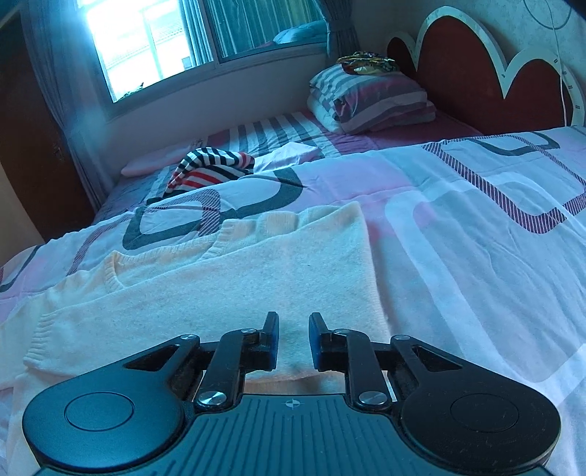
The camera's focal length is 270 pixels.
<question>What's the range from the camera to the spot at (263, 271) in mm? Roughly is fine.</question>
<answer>Its depth is about 226 millimeters.</answer>
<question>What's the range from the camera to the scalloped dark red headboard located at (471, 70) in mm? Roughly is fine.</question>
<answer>Its depth is about 825 millimeters.</answer>
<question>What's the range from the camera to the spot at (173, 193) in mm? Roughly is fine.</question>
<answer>Its depth is about 775 millimeters.</answer>
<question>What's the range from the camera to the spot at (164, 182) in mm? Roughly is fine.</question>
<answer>Its depth is about 1199 millimeters.</answer>
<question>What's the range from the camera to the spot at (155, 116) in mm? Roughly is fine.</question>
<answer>Its depth is about 1477 millimeters.</answer>
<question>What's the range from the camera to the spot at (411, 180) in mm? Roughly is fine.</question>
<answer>Its depth is about 295 millimeters.</answer>
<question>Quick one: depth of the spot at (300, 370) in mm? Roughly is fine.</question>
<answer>151 millimeters, roughly.</answer>
